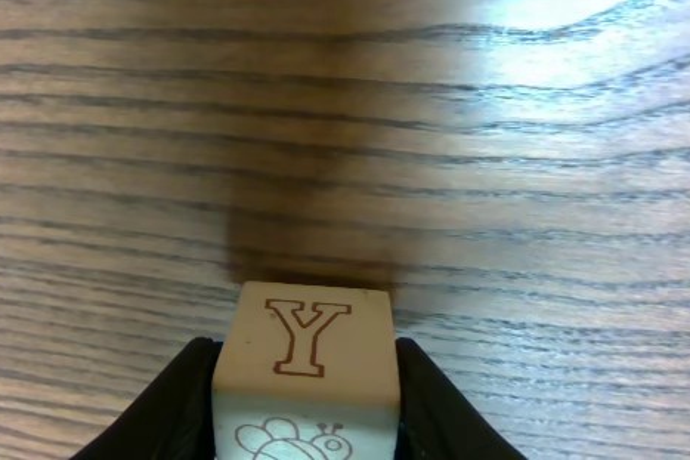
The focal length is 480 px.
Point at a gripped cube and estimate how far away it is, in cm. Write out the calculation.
Location: (308, 392)
Edge pixels: (214, 371), (398, 371)
Size in the image = 398 − 214 = 184 px
Real size ≈ 3.0 cm
Distance from the camera = focal length × real size / size in the image = 480 × 3.0 / 184 = 7.8 cm
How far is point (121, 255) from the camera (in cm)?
11.3
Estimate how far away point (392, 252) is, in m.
0.099
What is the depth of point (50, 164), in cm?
10.8
